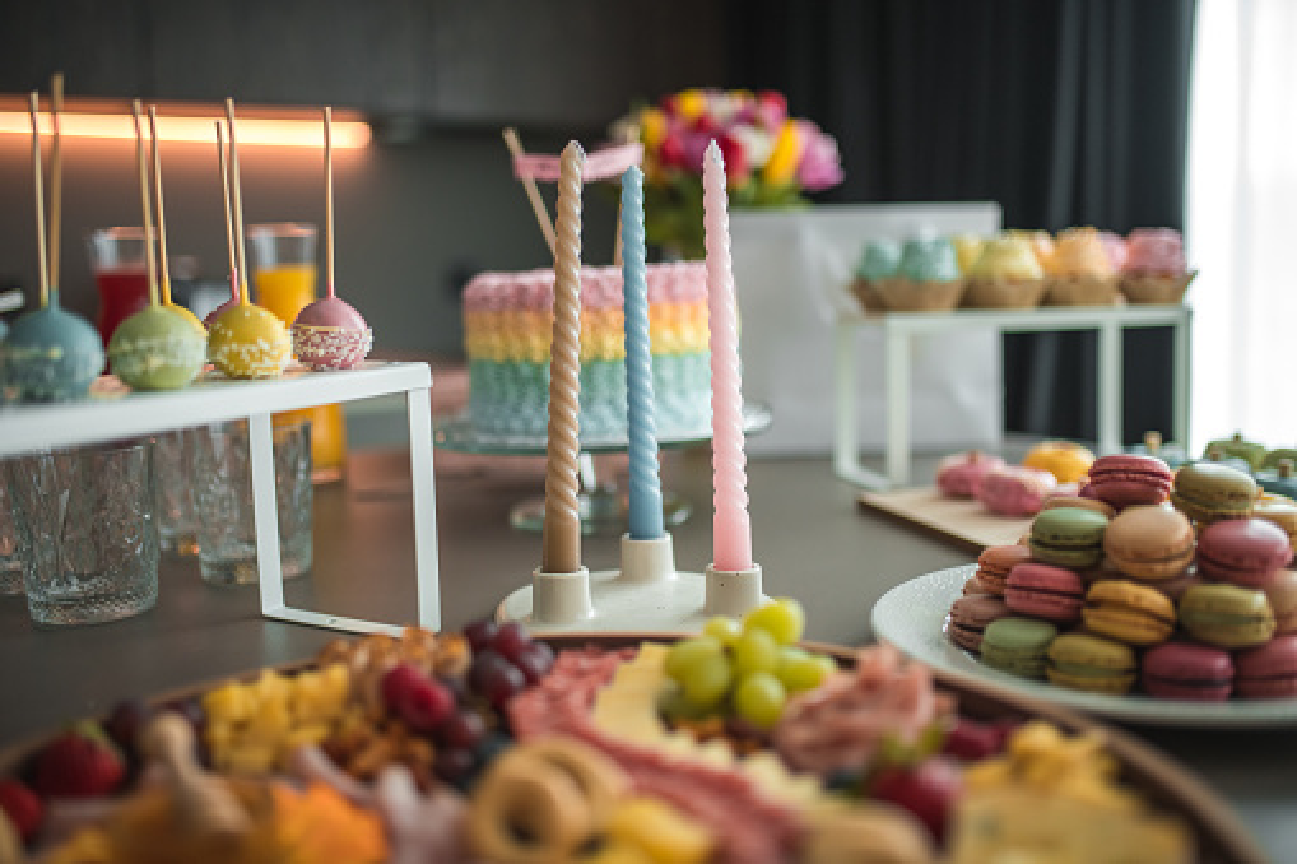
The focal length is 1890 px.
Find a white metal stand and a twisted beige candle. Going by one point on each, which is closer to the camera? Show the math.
White metal stand: pixel (1000, 324), depth ~ 166.3 cm
Twisted beige candle: pixel (566, 381), depth ~ 108.1 cm
Comparison: 108.1 < 166.3
Closer to the camera: twisted beige candle
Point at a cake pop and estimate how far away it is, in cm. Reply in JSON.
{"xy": [159, 322], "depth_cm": 98.8}
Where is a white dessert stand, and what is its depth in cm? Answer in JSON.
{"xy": [592, 485], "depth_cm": 157.2}
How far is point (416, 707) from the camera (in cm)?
87.1
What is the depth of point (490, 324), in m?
1.524
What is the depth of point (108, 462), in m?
1.172
